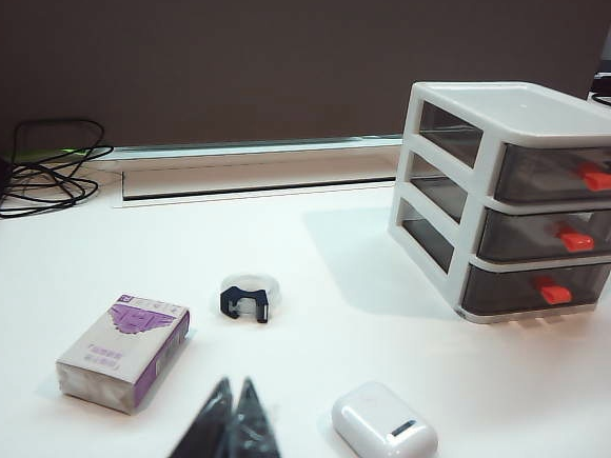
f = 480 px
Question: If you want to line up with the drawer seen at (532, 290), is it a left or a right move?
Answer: Should be right.

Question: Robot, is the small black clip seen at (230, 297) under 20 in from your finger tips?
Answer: yes

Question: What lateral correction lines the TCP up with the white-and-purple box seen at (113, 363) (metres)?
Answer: Just about 0.094 m to the left.

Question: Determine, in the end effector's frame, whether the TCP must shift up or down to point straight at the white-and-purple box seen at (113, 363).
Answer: It's down.

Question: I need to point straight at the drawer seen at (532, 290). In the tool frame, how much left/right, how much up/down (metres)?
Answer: The alignment correction needed for the drawer seen at (532, 290) in gripper coordinates is 0.204 m to the right and 0.162 m down.

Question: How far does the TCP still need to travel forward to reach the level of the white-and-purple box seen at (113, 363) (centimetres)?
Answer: 14.1 cm from the fingertips.

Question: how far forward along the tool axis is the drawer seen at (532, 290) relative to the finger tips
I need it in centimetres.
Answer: 23.7 cm along the approach axis.

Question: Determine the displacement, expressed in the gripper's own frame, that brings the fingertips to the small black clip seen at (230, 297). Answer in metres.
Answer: Move 0.034 m to the left, 0.162 m down and 0.225 m forward.

